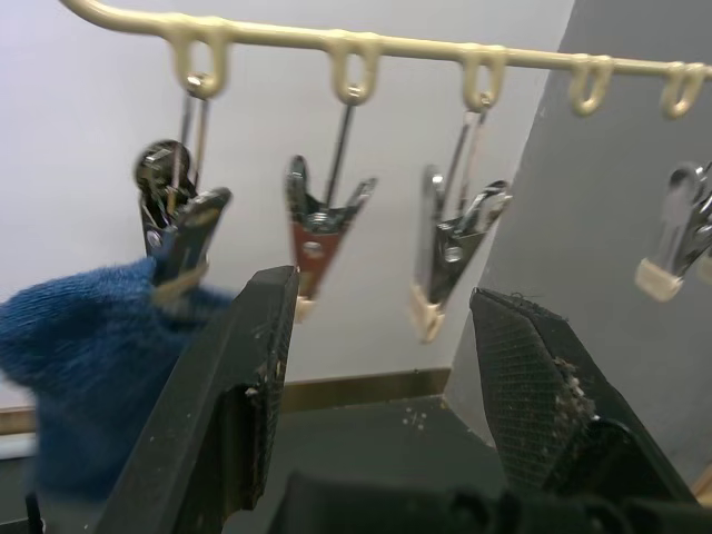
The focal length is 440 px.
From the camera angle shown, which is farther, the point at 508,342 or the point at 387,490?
the point at 508,342

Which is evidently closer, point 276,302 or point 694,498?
point 694,498

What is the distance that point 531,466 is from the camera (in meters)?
0.073

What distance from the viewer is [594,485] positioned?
0.064m

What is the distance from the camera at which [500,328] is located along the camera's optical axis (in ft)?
0.303

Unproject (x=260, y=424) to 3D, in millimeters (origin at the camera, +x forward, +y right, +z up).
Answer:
(66, -14, -24)

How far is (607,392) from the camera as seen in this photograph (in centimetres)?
7.0

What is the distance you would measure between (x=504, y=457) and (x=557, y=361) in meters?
0.023

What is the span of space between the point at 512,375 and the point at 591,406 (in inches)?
0.65

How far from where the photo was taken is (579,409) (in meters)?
0.066

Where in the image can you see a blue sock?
[83,346]

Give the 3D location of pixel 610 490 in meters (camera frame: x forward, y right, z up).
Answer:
(0.062, 0.036, -0.033)

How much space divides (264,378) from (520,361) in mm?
46

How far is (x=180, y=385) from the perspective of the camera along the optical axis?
0.066 m

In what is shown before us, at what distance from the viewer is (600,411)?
0.066 meters

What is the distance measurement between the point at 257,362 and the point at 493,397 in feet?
0.162

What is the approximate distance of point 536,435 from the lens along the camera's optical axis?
71 millimetres
